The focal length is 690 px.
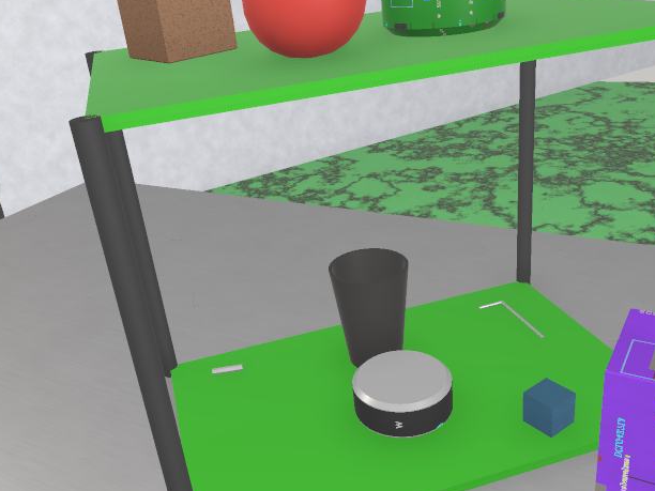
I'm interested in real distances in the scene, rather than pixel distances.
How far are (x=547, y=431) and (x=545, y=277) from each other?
11.28 inches

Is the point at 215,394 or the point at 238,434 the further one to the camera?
the point at 215,394

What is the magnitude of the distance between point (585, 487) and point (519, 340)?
0.187m

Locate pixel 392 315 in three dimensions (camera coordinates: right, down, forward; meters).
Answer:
(0.059, 0.064, 0.625)

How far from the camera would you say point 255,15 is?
0.405 metres

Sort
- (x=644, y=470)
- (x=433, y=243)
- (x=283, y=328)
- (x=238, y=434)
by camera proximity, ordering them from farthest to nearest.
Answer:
(x=433, y=243), (x=283, y=328), (x=238, y=434), (x=644, y=470)

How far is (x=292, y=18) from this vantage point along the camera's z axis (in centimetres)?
39.4

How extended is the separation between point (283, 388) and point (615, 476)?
351 mm

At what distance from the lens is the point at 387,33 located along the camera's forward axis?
19.43 inches

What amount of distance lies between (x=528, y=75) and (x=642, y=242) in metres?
1.936

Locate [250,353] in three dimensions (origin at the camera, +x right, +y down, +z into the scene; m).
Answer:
(-0.079, 0.111, 0.704)

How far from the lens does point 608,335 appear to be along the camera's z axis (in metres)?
0.682

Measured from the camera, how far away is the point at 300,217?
1047 millimetres

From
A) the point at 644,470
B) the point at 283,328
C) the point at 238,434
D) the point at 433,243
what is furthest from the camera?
the point at 433,243

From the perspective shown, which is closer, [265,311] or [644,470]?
[644,470]

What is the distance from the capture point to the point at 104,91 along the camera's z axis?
1.319ft

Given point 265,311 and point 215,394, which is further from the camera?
point 265,311

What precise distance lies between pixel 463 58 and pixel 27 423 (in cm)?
52.5

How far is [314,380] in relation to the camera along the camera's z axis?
2.135 feet

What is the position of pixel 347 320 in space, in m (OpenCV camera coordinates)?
(0.018, 0.069, 0.635)

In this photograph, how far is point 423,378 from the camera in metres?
0.578

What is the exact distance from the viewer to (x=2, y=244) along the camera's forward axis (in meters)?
1.073

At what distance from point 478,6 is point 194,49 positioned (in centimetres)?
19.6
